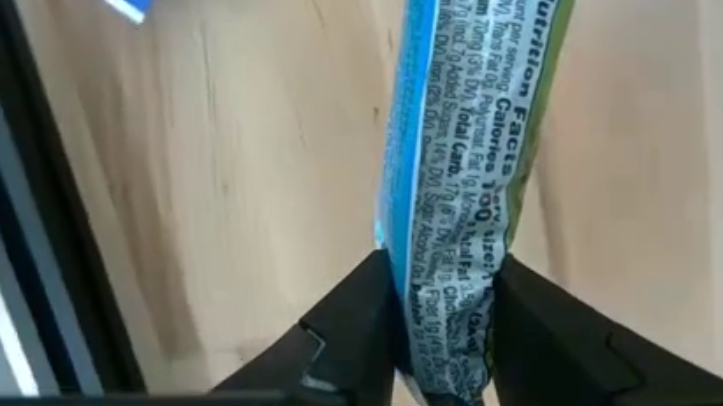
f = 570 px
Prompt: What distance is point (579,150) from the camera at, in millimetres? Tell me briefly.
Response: 160 millimeters, roughly.

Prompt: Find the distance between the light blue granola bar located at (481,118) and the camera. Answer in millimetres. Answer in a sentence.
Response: It's 85 millimeters away.

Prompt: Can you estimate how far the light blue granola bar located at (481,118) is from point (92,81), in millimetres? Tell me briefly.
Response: approx 124 millimeters

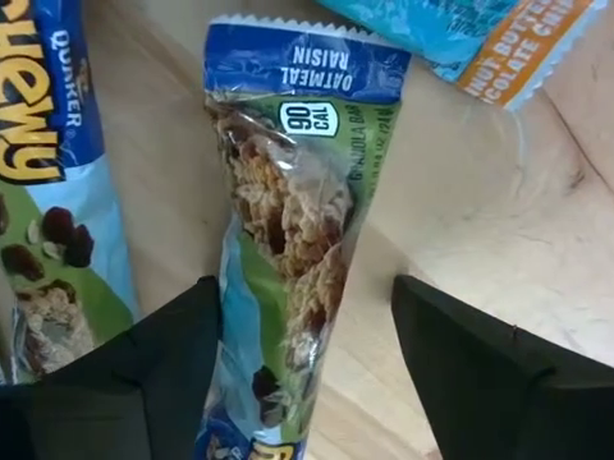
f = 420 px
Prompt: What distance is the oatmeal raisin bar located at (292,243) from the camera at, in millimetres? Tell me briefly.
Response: 80 millimeters, roughly.

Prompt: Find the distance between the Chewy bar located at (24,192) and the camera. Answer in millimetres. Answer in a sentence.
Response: It's 73 millimeters away.

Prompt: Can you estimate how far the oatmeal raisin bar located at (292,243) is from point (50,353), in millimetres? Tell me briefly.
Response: approx 60 millimeters

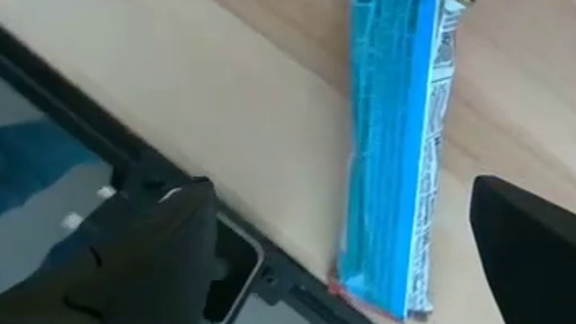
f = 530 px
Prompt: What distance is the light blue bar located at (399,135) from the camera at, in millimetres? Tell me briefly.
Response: 155 millimeters, roughly.

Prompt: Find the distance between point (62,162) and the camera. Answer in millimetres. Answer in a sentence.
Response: It's 227 millimeters away.

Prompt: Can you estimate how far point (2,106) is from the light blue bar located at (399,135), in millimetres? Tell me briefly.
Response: approx 167 millimeters

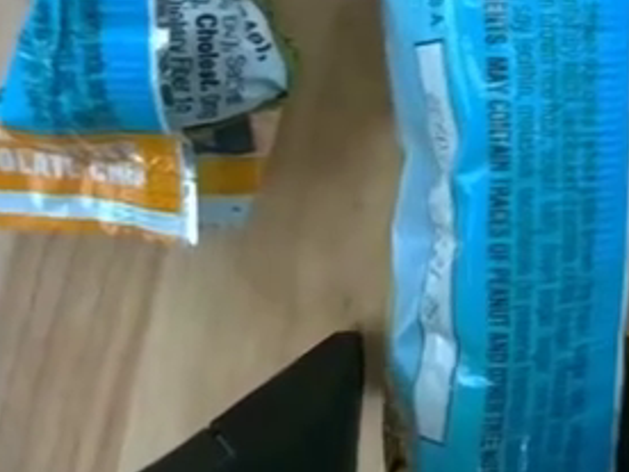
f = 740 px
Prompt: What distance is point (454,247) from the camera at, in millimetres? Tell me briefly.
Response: 81 millimeters, roughly.

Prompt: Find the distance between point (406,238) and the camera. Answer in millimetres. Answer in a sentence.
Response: It's 90 millimeters away.

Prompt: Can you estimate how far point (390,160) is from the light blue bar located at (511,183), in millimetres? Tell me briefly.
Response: approx 27 millimeters

